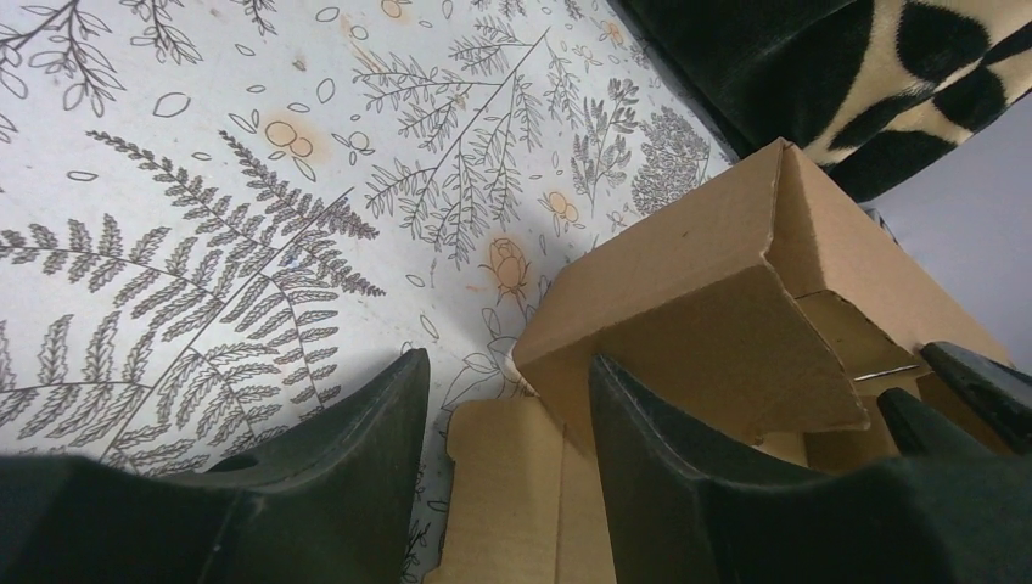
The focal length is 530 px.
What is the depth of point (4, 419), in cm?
9.7
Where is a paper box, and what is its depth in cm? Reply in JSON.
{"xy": [753, 298], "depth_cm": 11.2}
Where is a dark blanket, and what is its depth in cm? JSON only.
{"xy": [869, 78], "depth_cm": 28.3}
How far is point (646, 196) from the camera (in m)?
0.265
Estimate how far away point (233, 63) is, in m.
0.149
